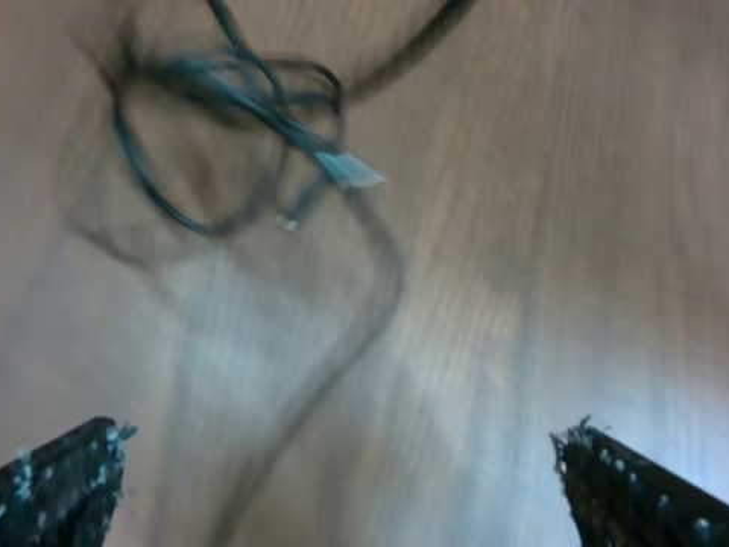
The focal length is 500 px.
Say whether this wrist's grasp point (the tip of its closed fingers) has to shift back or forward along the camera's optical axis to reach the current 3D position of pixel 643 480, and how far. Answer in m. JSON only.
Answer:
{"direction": "back", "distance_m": 0.022}

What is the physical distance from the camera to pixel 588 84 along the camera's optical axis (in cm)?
35.0

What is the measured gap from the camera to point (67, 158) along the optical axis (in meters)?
0.299

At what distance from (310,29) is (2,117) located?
207 mm

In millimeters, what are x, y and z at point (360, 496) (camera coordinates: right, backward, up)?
(-2, -269, -122)

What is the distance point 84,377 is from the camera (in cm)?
27.0

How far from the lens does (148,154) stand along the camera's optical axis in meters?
0.305

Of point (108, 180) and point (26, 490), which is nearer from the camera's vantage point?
point (26, 490)

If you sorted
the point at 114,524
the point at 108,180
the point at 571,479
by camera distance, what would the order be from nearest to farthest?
the point at 571,479, the point at 114,524, the point at 108,180

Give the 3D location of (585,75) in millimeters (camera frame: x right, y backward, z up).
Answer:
(156, -352, 140)

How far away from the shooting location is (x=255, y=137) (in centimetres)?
31.5

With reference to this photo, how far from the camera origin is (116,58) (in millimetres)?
320

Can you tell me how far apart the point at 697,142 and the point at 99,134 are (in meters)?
0.401

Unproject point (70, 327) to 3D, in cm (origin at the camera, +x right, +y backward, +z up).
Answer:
(-16.8, -27.5, -3.1)

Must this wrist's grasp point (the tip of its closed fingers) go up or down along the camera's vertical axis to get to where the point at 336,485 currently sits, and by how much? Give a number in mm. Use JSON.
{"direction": "down", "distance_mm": 82}

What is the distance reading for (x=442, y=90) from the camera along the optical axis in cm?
33.7

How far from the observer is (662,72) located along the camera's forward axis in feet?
1.176

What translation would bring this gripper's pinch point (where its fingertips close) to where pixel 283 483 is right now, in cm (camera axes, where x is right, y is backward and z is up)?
(-4.1, -17.1, -8.1)

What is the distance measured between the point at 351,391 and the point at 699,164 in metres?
0.283

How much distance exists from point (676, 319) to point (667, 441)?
74 millimetres

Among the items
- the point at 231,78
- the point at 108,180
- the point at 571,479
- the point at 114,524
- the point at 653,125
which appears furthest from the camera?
the point at 653,125

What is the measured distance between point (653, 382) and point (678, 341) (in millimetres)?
32

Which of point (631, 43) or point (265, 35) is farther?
point (631, 43)

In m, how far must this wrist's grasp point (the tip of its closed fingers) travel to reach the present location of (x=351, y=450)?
0.190

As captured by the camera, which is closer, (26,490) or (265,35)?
(26,490)

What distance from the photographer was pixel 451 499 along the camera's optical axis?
27.3 cm

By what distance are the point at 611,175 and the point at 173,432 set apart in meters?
0.317
